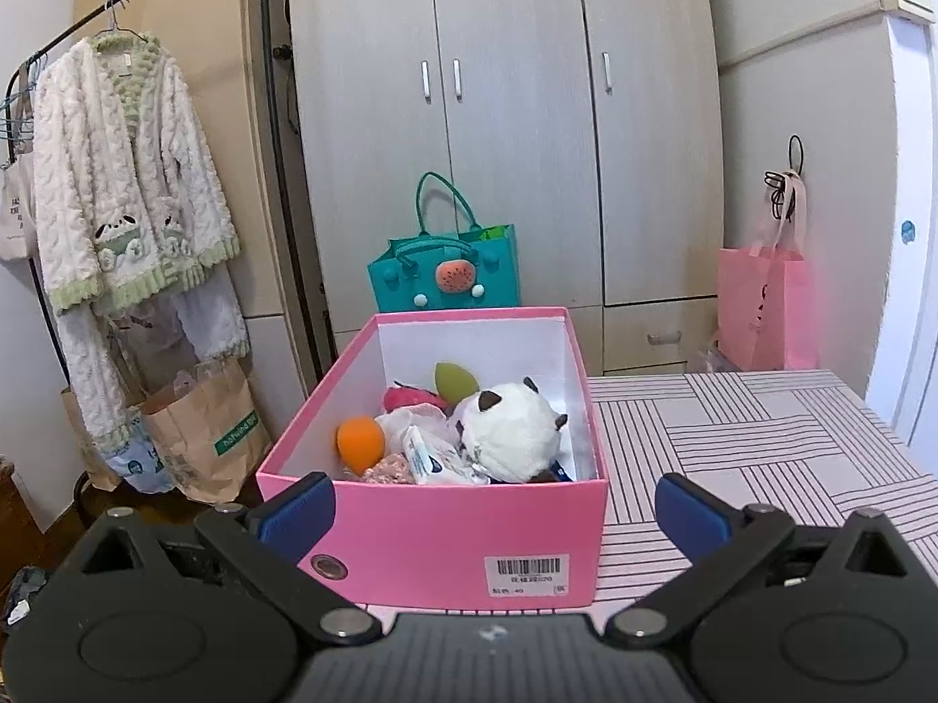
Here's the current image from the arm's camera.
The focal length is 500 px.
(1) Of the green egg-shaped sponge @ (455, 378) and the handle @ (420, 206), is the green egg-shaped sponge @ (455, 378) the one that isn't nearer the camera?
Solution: no
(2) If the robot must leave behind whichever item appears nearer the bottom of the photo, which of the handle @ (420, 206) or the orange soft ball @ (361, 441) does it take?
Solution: the handle
